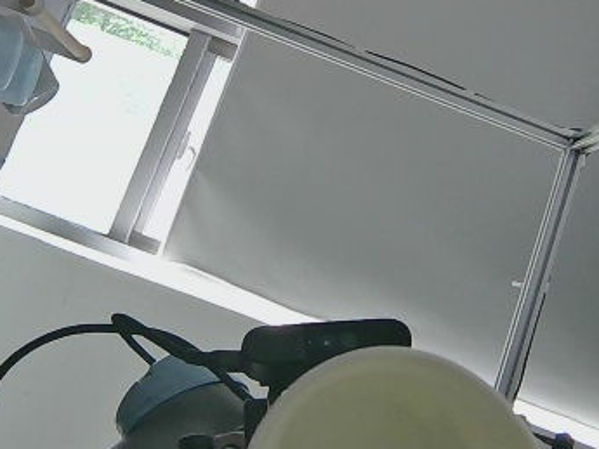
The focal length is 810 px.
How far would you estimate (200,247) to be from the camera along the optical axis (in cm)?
256.5

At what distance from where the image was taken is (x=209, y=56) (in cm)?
277.9

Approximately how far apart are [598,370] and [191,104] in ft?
5.295

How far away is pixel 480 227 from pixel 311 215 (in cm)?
55.0

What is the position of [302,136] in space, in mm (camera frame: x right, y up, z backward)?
(11, 288, -2608)

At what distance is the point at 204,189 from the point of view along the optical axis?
2579mm

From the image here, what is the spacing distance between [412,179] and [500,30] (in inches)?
24.44

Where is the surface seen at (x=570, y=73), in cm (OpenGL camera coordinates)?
(92.9, 51.8, -274.1)

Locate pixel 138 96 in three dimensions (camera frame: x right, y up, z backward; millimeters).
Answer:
(-556, 443, -2754)

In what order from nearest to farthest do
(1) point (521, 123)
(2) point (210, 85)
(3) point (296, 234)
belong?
1. (1) point (521, 123)
2. (3) point (296, 234)
3. (2) point (210, 85)

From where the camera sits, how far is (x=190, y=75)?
9.025 feet

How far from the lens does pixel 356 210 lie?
102.46 inches

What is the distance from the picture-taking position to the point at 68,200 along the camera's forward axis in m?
2.711

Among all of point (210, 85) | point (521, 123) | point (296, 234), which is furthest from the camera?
point (210, 85)

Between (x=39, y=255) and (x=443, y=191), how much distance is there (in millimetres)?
1281

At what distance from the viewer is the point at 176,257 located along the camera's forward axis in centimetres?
255.9

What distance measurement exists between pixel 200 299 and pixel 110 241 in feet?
1.166

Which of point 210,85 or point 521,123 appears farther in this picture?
point 210,85

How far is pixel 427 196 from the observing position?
262.2cm

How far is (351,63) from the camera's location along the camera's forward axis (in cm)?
139.4

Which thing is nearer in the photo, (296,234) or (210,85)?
(296,234)

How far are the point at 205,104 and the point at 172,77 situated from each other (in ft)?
0.482
